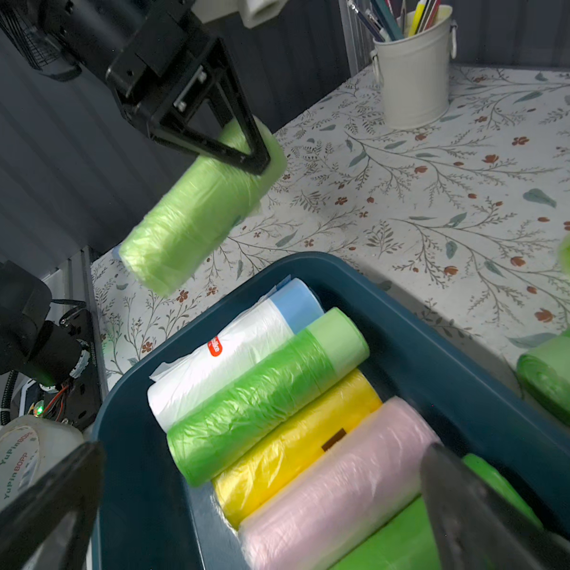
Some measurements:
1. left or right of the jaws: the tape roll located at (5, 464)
The answer is left.
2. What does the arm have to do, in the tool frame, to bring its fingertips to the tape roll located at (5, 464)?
Move the gripper 262 mm left, 211 mm down and 145 mm forward.
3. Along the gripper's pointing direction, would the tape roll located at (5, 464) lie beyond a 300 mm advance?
no
